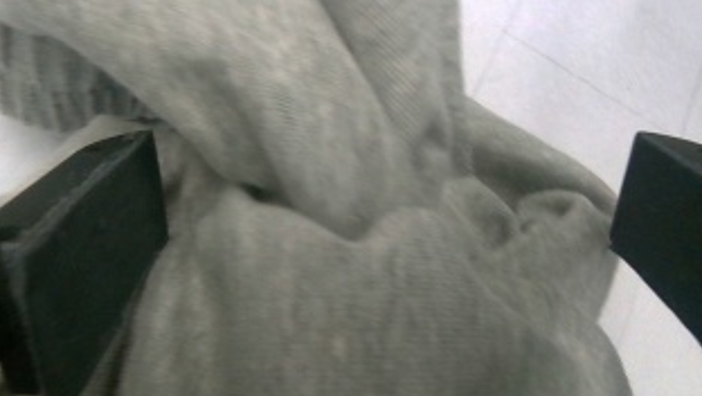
Tell me how far it is between pixel [439, 311] and pixel [122, 169].
(A) 1.5 cm
(B) 2.8 cm
(C) 5.1 cm
-> (C)
Where along the depth axis is pixel [122, 169], counting from the camera?
(A) 16.2 cm
(B) 7.4 cm
-> (B)
Please tell me whether pixel [464, 5] or pixel [352, 138] is farther from the camera.
(A) pixel [464, 5]
(B) pixel [352, 138]
-> (A)
Estimate the camera's range to pixel [194, 358].
(A) 13.9 cm
(B) 7.4 cm
(C) 4.0 cm
-> (B)
How long would a straight line from pixel [295, 203] to pixel [352, 138] be?
-> 1.3 cm
Camera distance of pixel [295, 203]?
(A) 2.2 cm
(B) 4.1 cm
(C) 7.5 cm
(D) 1.2 cm
-> (C)
